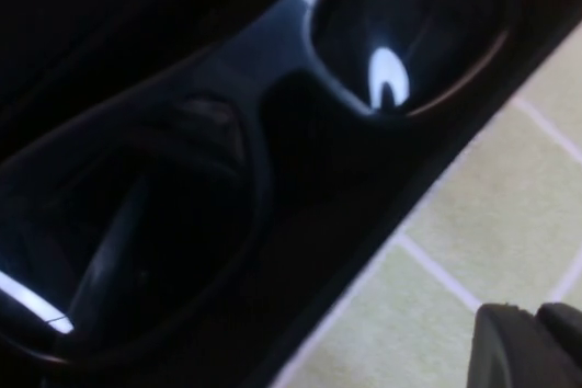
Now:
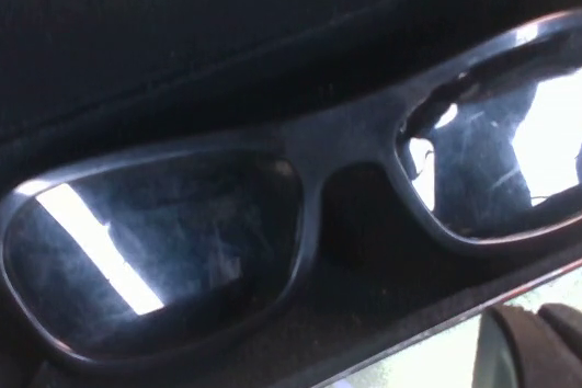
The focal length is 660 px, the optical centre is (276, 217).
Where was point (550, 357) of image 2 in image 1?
on the gripper
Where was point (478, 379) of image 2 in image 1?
on the gripper
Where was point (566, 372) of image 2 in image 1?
on the gripper
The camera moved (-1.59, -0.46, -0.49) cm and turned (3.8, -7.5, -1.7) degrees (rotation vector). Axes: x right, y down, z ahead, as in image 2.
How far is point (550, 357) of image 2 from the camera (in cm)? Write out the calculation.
In image 1: it moves with the camera, so can't triangulate
Depth by eye ≈ 9.3 cm
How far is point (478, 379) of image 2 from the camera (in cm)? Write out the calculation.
In image 1: it moves with the camera, so can't triangulate
Depth by eye ≈ 11.2 cm
